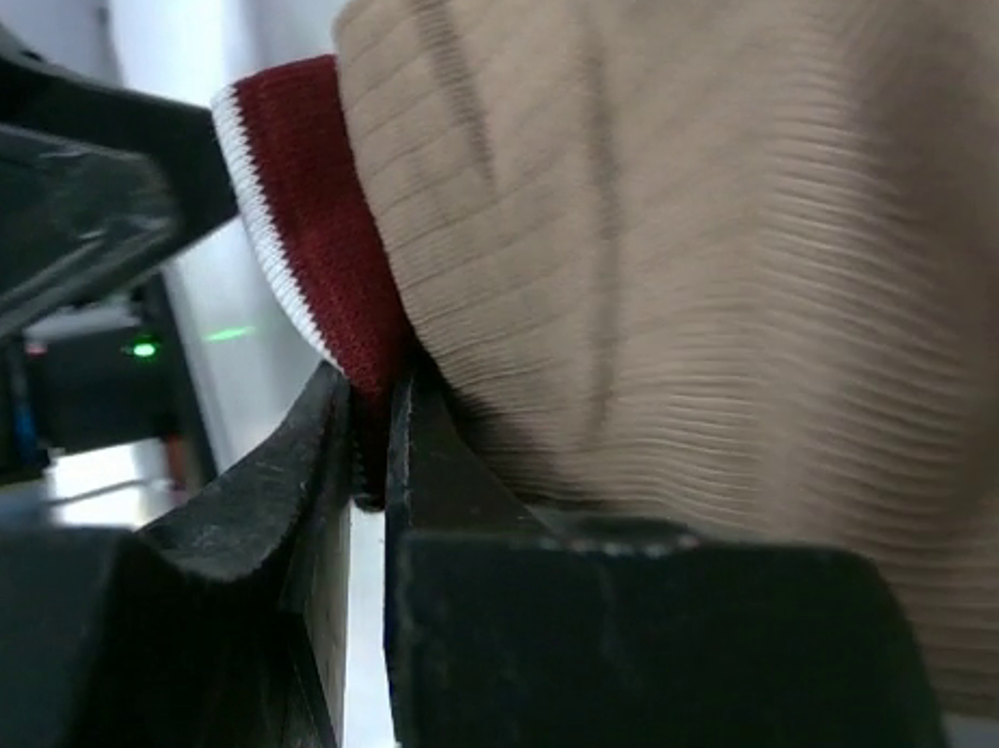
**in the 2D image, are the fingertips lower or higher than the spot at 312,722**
higher

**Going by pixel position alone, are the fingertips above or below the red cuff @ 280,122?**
below

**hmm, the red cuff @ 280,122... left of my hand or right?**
left

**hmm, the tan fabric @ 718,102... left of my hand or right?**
right

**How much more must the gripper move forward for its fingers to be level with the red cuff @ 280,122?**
28 mm

